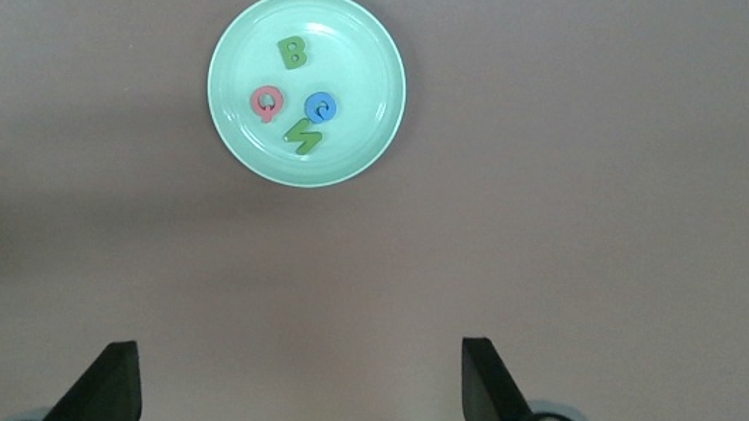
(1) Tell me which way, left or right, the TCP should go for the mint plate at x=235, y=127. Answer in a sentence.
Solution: To reach the mint plate at x=235, y=127, the hand has to go left.
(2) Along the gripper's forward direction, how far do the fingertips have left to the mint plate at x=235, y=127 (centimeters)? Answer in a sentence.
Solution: Counting only the direction the gripper points, the mint plate at x=235, y=127 is ahead of the jaw tips by 41.2 centimeters.
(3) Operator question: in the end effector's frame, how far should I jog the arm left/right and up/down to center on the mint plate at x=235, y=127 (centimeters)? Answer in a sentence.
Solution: The in-plane displacement from the gripper axis to the mint plate at x=235, y=127 amounts to 9.0 centimeters left and 3.6 centimeters up.
